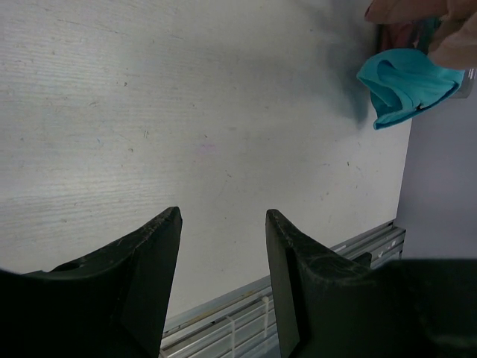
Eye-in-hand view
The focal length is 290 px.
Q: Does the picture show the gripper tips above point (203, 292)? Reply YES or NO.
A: YES
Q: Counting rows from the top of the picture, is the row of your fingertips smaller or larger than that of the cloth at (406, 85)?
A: larger
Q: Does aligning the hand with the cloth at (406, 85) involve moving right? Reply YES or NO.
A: YES
